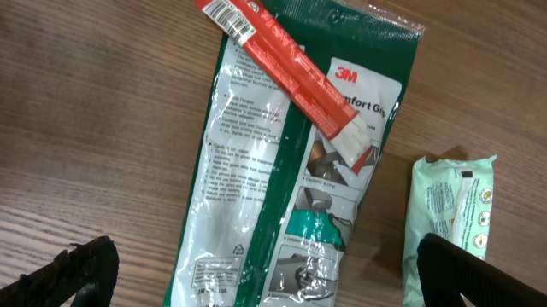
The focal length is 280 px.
how far is the pale green wipes packet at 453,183 off the gripper centerline, left or right in inches?
For the fingers to line up with the pale green wipes packet, the hand should shift 5.3 in to the right.
Approach-axis distance from fingertips to the pale green wipes packet, please. Use inches.
The along-axis distance from the fingertips to the pale green wipes packet works out to 4.1 in.
What depth would a depth sensor at the camera report for the white instruction-printed pack at 278,191 in inches?
The estimated depth of the white instruction-printed pack at 278,191 from the camera is 7.9 in.
